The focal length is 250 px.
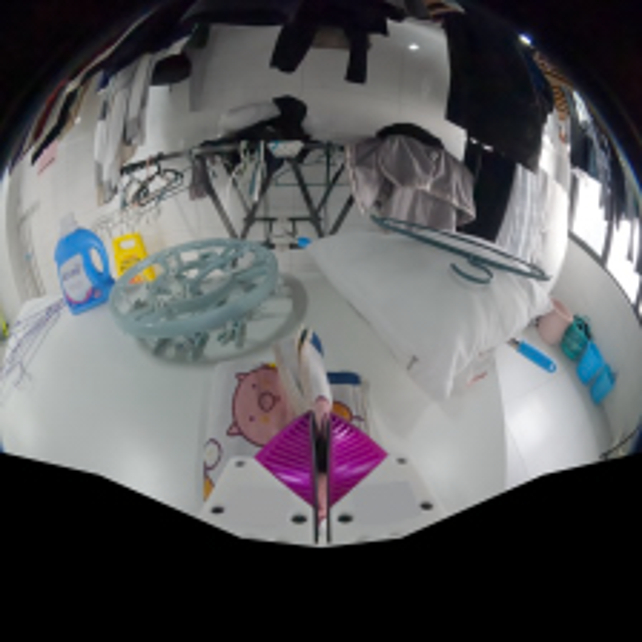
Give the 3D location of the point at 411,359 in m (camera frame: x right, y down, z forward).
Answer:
(0.100, 0.044, 0.266)

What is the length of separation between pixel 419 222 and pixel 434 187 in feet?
0.54

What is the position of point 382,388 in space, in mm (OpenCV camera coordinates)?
(79, 88, 308)

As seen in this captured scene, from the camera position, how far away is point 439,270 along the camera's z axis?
0.30 m

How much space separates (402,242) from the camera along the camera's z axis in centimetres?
37.1

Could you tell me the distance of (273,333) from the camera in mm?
376

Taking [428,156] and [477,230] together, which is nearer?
[428,156]

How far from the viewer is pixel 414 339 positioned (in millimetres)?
263

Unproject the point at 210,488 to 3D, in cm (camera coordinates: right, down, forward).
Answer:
(-10.4, 15.8, 17.7)

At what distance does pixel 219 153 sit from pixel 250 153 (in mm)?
204

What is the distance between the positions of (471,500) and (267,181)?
1.03m

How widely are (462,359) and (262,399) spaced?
22.8 cm

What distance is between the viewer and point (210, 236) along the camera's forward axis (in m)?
1.45

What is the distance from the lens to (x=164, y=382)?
27.9 cm

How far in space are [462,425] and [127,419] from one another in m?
0.42

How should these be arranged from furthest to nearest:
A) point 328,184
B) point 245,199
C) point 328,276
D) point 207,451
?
point 245,199
point 328,184
point 328,276
point 207,451

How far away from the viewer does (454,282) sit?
27.7 centimetres

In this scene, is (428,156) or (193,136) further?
(193,136)

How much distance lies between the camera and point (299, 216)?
1379 millimetres

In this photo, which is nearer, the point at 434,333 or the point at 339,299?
the point at 434,333

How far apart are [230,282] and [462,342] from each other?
0.35 m

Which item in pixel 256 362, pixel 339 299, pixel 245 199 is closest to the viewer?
pixel 256 362

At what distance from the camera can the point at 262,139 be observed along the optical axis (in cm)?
73.1
